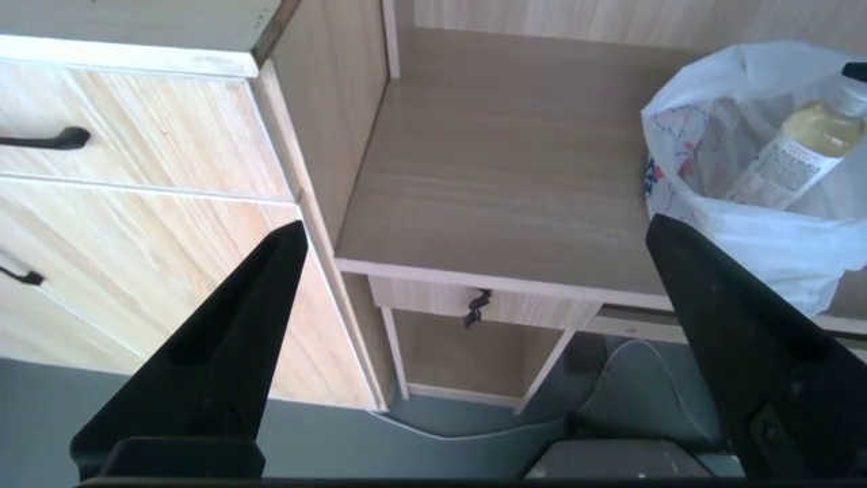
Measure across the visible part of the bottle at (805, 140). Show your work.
True span ≈ 6.2 cm
Edges: (785, 120), (832, 167)
Span in pixels = √((832 - 785)² + (167 - 120)²) = 66 px
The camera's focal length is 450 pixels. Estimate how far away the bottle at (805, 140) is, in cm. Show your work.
Distance from the camera = focal length × true span / span in pixels = 450 × 6.2 / 66 = 42.3 cm
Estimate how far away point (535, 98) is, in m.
0.663
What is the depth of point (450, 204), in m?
0.550
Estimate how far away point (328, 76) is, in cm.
42.3
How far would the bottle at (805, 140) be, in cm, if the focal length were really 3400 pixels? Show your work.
Distance from the camera = focal length × true span / span in pixels = 3400 × 6.2 / 66 = 319.4 cm
